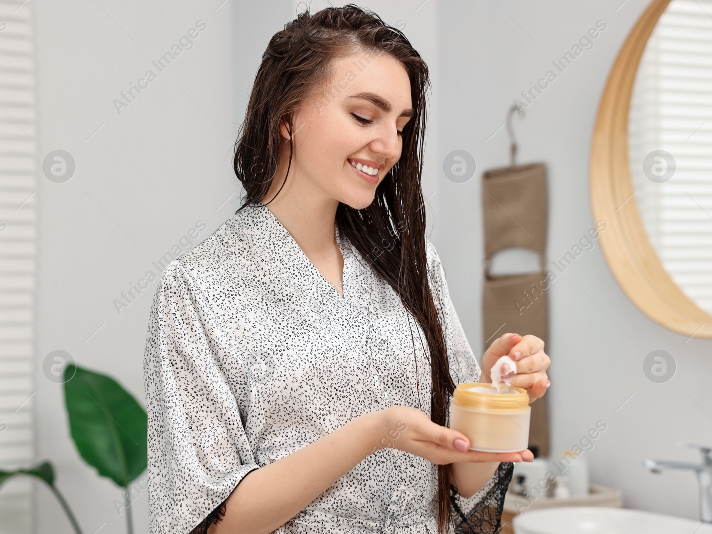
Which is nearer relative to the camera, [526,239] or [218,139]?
[526,239]

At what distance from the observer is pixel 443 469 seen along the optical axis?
994 mm

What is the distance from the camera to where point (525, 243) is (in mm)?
1862

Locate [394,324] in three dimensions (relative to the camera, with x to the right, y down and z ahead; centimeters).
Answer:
(6, 8, 96)

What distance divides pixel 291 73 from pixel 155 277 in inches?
50.3

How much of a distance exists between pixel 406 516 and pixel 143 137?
1597mm

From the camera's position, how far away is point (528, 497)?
1660mm

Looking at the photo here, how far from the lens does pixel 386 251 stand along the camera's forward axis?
1062 millimetres

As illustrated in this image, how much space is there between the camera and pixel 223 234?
0.96m

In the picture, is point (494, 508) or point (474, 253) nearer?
point (494, 508)

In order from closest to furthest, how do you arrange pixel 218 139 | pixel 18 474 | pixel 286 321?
pixel 286 321 → pixel 18 474 → pixel 218 139

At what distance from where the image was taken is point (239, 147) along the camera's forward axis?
3.37 ft

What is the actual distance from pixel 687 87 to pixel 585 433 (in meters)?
0.86

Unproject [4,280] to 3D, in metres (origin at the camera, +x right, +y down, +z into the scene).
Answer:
(-1.01, 0.04, 1.90)

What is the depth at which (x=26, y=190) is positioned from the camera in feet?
6.31

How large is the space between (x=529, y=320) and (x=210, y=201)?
1.12m

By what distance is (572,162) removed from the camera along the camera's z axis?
171 centimetres

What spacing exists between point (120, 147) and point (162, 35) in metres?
0.41

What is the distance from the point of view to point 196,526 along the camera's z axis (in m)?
0.80

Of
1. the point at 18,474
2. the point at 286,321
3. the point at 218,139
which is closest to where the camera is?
the point at 286,321

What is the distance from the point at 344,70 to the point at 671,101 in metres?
0.89

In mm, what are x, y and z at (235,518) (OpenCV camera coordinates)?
(-146, 304, 794)
